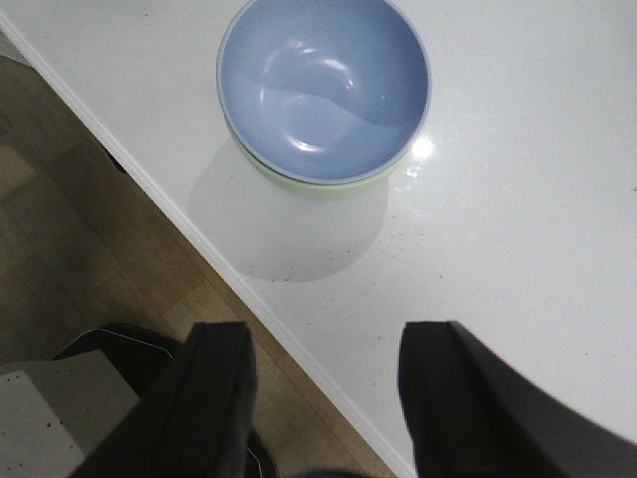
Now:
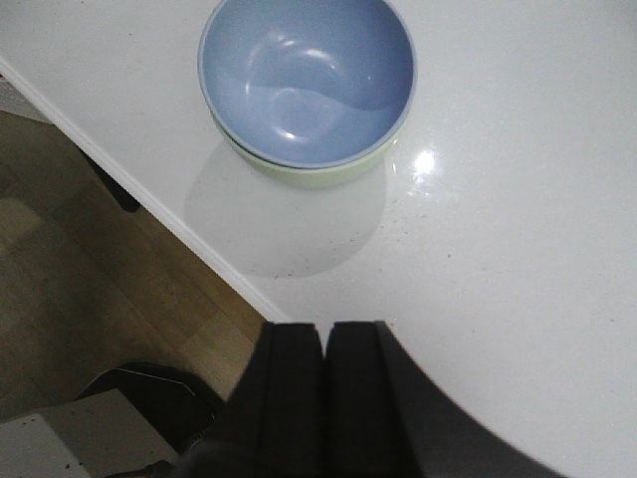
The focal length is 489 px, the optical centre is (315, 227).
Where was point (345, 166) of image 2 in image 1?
[352, 185]
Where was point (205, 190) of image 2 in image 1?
[211, 187]
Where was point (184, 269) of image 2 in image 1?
[174, 236]
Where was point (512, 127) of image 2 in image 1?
[515, 155]
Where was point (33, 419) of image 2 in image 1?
[17, 376]
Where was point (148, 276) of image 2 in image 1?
[138, 239]
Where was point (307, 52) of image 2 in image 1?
[324, 61]
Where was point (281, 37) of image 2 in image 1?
[300, 44]
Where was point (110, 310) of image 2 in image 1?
[98, 269]
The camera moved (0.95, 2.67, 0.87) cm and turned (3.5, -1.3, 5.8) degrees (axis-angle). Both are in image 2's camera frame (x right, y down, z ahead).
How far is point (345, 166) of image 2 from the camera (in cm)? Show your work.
Match in image 1: (352, 185)
Lens distortion: small
With the camera's turn undone = (352, 185) rotated by (-3.5, 1.3, -5.8) degrees = (360, 211)
Parallax in y = 211 - 166 = 45 px
Pixels from centre = 211 - 227 = -16 px
Depth = (focal length · move down - pixels from centre · move ahead) / parallax = (489 · 2.67 - (-16) · 0.87) / 45 = (1305.63 - (-13.92)) / 45 = 1319.55 / 45 = 29.3 cm
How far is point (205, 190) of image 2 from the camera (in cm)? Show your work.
Match in image 1: (211, 187)
Lens distortion: small
With the camera's turn undone = (211, 187) rotated by (-3.5, 1.3, -5.8) degrees = (221, 227)
Parallax in y = 227 - 190 = 37 px
Pixels from centre = 227 - 227 = 0 px
Depth = (focal length · move down - pixels from centre · move ahead) / parallax = (489 · 2.67 - 0 · 0.87) / 37 = (1305.63 - 0) / 37 = 1305.63 / 37 = 35.3 cm
